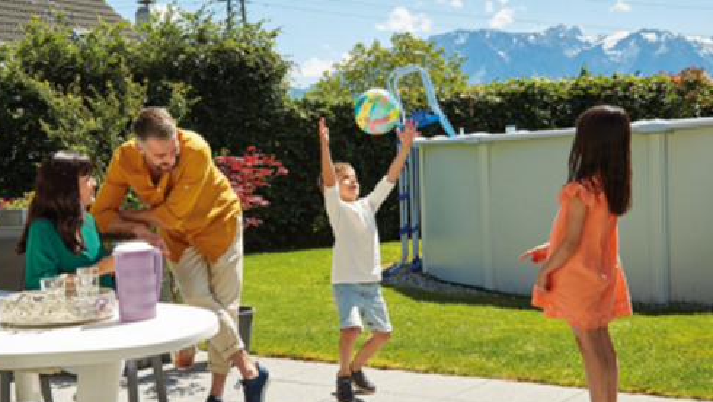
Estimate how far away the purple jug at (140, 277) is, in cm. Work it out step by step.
Edge pixels: (136, 241), (143, 320)
Physical size ≈ 29.1 cm
Size in the image = √((143 − 136)² + (320 − 241)²) = 79 px
Focal length ≈ 890 px
Distance from the camera = focal length × physical size ÷ size in the image = 890 × 29.1 ÷ 79 = 327.8 cm
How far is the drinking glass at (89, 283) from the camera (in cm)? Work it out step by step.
Edge pixels: (87, 266), (87, 295)
Physical size ≈ 11.1 cm
Size in the image = 295 − 266 = 29 px
Distance from the camera = focal length × physical size ÷ size in the image = 890 × 11.1 ÷ 29 = 340.7 cm
